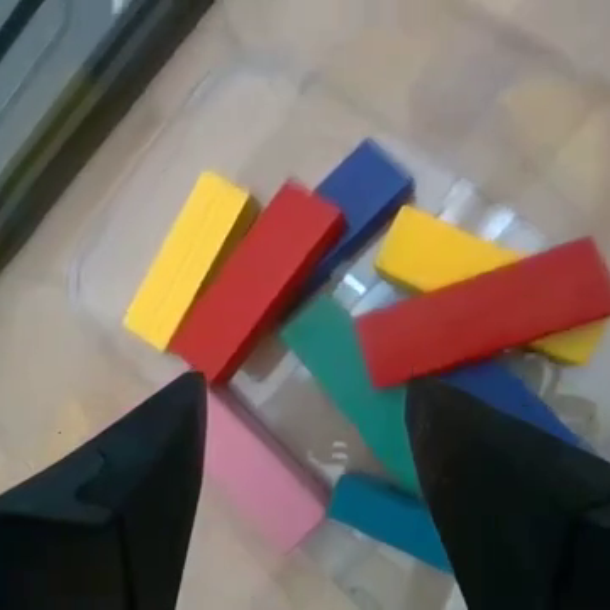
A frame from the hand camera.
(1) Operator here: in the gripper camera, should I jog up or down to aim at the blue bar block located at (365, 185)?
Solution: Up.
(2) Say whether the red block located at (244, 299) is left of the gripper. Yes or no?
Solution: Yes.
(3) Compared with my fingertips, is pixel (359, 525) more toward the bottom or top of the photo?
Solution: Bottom.
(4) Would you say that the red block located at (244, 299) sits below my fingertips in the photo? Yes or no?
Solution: No.
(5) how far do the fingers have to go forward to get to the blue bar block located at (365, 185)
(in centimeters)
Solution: 10.5 cm.
